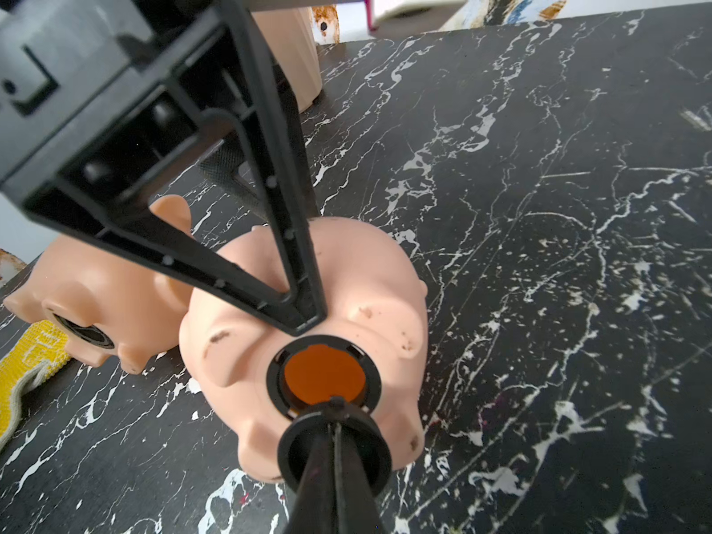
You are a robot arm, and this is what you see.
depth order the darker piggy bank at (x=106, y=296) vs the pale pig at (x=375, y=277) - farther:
the darker piggy bank
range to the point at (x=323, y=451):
71 mm
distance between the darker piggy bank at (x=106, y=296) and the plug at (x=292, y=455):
172 mm
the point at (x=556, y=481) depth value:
134 mm
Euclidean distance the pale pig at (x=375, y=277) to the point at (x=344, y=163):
237 mm
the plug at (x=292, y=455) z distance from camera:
80 mm
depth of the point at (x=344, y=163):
318 mm
